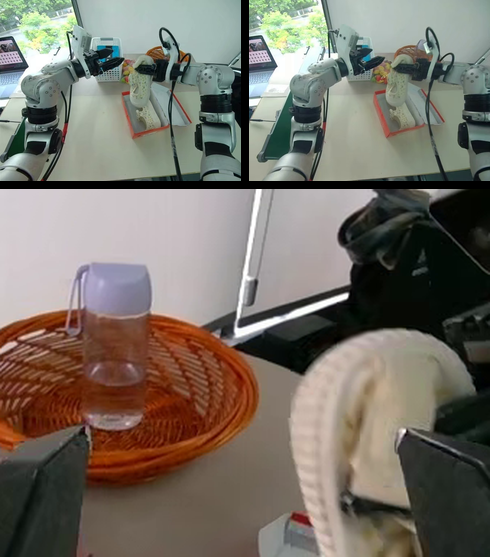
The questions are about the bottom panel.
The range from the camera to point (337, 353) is 14.8cm.
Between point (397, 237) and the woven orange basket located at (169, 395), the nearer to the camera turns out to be the woven orange basket located at (169, 395).
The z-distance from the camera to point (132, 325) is 43.1cm.
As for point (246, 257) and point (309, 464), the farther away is point (246, 257).
